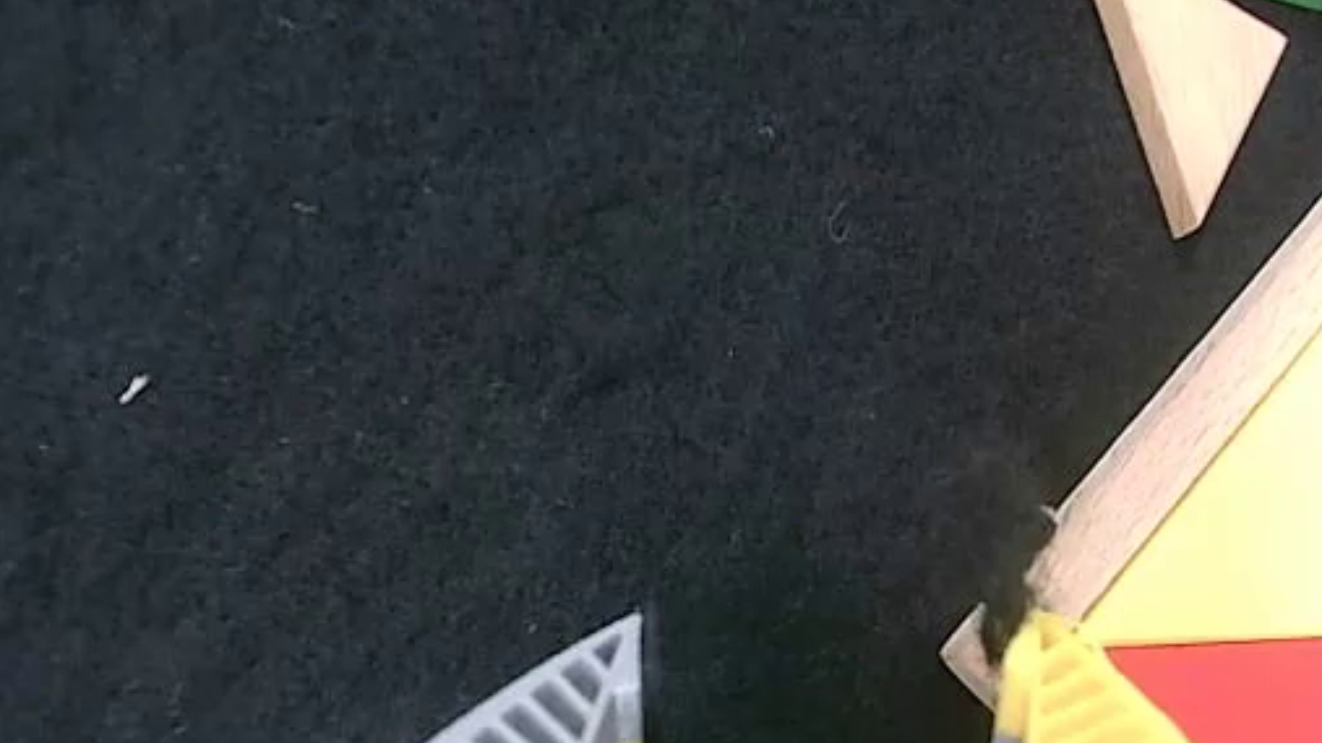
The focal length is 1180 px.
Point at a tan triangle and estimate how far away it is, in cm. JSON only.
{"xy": [1198, 58], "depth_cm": 18.0}
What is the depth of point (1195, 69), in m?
0.179
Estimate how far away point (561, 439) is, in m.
0.159
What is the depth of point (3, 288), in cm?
15.0
